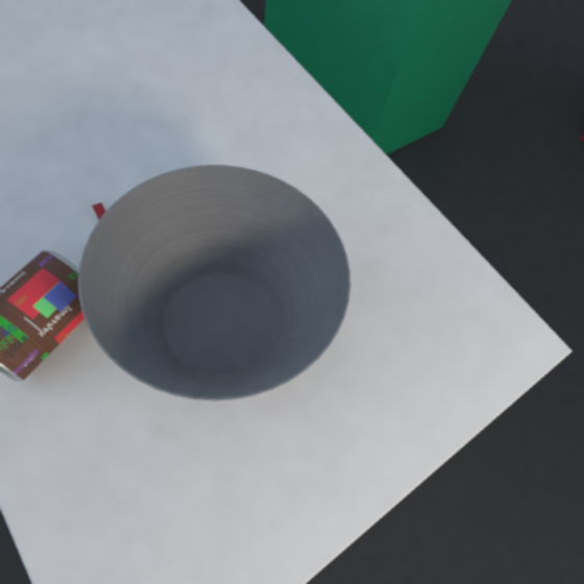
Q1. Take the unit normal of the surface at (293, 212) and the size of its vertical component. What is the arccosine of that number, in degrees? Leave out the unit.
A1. 69

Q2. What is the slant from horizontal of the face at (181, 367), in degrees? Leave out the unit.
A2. 60

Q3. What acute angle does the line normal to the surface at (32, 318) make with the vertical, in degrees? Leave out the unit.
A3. 35

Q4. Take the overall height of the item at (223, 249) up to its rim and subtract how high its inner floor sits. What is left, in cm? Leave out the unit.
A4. 11.8

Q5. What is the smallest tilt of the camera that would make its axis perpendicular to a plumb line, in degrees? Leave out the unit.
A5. 62

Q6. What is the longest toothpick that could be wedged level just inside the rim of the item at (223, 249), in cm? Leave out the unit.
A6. 22.7

